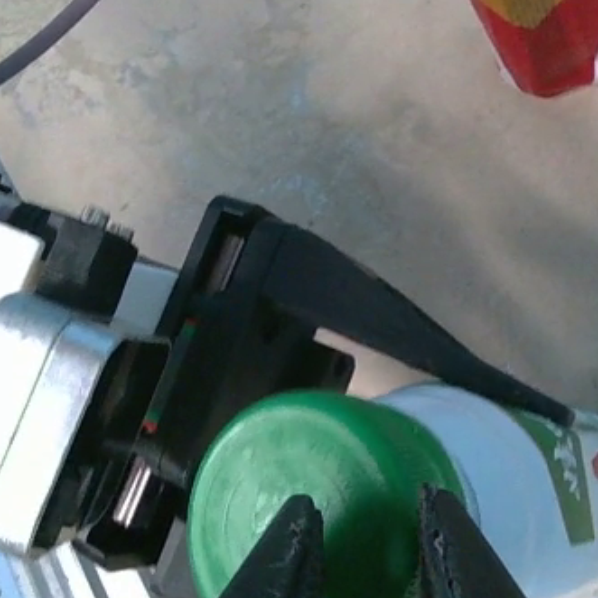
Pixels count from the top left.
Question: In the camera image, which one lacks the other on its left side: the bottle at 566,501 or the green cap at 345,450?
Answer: the green cap

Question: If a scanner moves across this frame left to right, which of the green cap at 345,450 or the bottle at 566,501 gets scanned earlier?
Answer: the green cap

